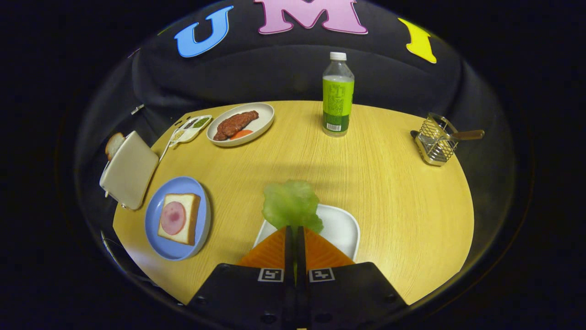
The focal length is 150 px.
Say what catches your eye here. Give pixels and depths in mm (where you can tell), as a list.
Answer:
- blue plate [158, 238]
- small divided condiment dish [192, 128]: 429 mm
- green-labelled bottle [338, 96]: 237 mm
- wooden-handled utensil [436, 140]
- leafy greens [290, 203]
- white tray [341, 226]: 193 mm

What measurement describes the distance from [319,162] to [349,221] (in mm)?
140

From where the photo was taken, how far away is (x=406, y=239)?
0.542 ft

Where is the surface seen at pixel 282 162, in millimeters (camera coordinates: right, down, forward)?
(-29, -20, 297)

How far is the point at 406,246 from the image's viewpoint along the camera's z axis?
15.7cm

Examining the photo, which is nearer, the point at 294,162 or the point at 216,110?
the point at 294,162

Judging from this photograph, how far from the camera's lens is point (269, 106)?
16.05 inches

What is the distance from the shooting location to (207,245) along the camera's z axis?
19.6 centimetres

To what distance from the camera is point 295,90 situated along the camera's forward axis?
485 mm

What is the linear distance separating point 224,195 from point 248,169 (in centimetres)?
7.7

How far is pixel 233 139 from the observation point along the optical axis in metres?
0.355

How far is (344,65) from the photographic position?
0.623ft

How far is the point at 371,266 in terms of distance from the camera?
6.1 centimetres

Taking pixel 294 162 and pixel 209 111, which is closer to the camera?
pixel 294 162

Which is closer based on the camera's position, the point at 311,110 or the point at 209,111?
the point at 311,110

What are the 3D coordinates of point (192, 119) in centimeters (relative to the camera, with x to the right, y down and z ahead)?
(-44.4, -24.7, 48.3)

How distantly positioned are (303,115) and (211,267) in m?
0.465

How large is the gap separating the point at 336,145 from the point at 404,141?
18.3 centimetres
